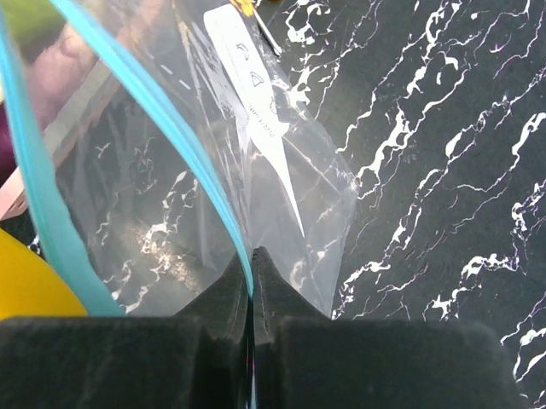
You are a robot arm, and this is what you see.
- How far back from the lens is point 337,117?
[A] 341 mm
[B] 665 mm
- A
- Quick one: depth of point 295,225?
[A] 73 mm
[B] 338 mm
[C] 157 mm
- B
- How far is point 426,106 beyond point 72,189 as seen from the camera?
[A] 109 mm
[B] 55 mm
- B
- Point 420,169 is how far from the camera?
[A] 172 mm
[B] 39 mm
[C] 82 mm
[D] 361 mm
- D
- Quick sanity check: point 316,123 more than 200 mm out from the camera?
[A] No
[B] Yes
- B
